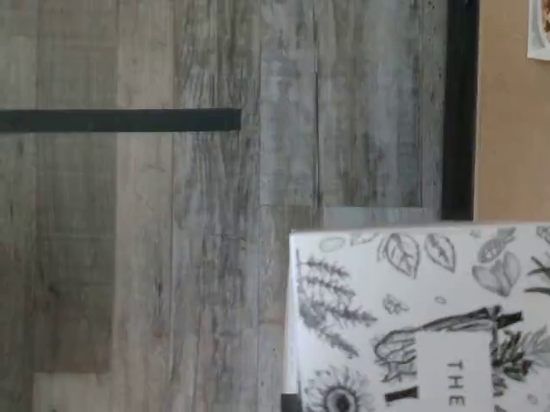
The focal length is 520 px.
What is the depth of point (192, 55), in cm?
43.1
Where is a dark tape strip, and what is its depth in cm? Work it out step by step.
Pixel: (163, 119)
Edges: (120, 110), (120, 131)
Apparent span = 131 − 110 = 21 px
Actual span ≈ 1.8 cm
Distance from the camera = focal length × actual span / apparent span = 520 × 1.8 / 21 = 44.6 cm
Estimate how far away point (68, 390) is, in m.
0.427
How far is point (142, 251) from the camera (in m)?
0.429
